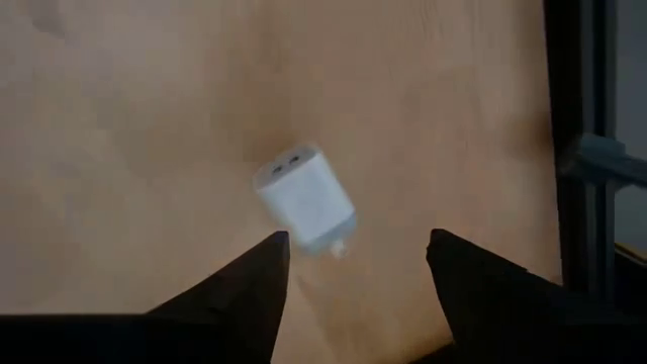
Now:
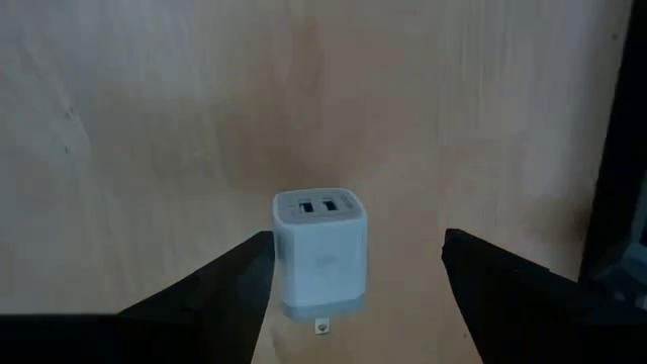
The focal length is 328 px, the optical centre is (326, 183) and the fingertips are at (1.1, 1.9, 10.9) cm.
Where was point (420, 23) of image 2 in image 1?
out of view
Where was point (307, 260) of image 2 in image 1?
[295, 206]
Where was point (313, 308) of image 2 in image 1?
[322, 239]
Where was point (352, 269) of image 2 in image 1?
[330, 196]
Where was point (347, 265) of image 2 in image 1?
[324, 195]
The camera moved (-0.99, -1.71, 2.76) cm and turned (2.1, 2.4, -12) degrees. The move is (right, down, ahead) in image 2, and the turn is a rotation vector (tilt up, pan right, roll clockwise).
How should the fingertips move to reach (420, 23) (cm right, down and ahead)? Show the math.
In image 1: out of view, so can't triangulate
Estimated depth ≈ 12.0 cm
Right of the camera = (x - centre x) * depth / focal length = (420 - 326) * 12.0 / 328 = 3.4 cm
Down from the camera = (y - centre y) * depth / focal length = (23 - 183) * 12.0 / 328 = -5.9 cm
From the fingertips = (right, down, depth) - fingertips = (3.4, -5.9, 12.0) - (1.1, 1.9, 10.9) = (2.3, -7.8, 1.1) cm
Between the fingers? no
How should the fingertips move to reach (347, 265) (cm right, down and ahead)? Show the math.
In image 1: (324, 195)
Lens distortion: small
Without the rotation = (324, 195) rotated by (-2.1, -2.4, 12) degrees = (307, 205)
Parallax in y = 205 - 265 = -60 px
Pixels from centre = 205 - 183 = 22 px
Depth = (focal length * move down - pixels from centre * move ahead) / parallax = (328 * (-1.71) - 22 * 2.76) / (-60) = (-560.88 - 60.72) / (-60) = -621.6 / (-60) = 10.4 cm
Right of the camera = (x - centre x) * depth / focal length = (347 - 326) * 10.4 / 328 = 0.7 cm
Down from the camera = (y - centre y) * depth / focal length = (265 - 183) * 10.4 / 328 = 2.6 cm
From the fingertips = (right, down, depth) - fingertips = (0.7, 2.6, 10.4) - (1.1, 1.9, 10.9) = (-0.4, 0.7, -0.5) cm
Between the fingers? yes
